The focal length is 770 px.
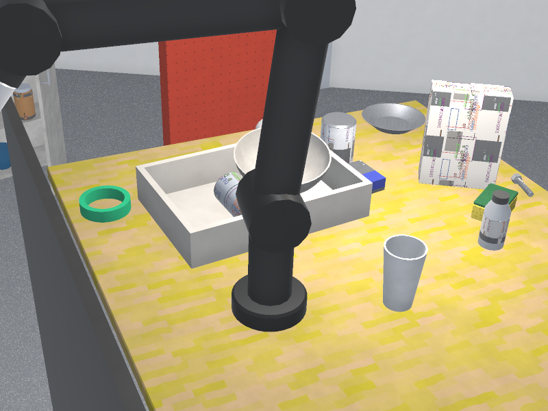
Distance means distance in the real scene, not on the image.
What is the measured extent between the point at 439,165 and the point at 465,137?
81mm

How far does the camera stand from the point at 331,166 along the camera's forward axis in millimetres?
1571

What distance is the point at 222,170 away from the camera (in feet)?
5.24

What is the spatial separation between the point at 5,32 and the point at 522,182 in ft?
3.60

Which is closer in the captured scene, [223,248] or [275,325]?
[275,325]

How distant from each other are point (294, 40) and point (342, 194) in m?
0.50

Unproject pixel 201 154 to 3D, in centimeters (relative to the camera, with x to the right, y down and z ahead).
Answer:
(-14.7, -10.3, 154.9)

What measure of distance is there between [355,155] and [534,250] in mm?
465

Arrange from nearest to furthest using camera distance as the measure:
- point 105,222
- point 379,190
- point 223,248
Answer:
1. point 223,248
2. point 105,222
3. point 379,190

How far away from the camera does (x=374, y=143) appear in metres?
1.78

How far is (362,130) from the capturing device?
6.006 ft

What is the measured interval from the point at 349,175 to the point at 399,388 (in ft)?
1.69

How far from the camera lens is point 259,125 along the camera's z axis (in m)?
1.71

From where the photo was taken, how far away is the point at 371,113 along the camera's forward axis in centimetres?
187.9

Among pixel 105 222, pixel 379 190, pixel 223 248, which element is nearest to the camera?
pixel 223 248

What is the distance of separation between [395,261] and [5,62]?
25.17 inches

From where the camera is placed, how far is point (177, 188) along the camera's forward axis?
1.56 metres

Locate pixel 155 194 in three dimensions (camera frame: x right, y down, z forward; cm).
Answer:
(-21.9, -2.1, 142.8)

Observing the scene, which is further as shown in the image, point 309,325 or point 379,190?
point 379,190

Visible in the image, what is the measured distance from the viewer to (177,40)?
2824 millimetres

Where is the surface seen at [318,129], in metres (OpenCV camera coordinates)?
(0.106, -0.179, 1.826)

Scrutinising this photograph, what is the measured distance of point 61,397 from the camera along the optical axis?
165.0 centimetres
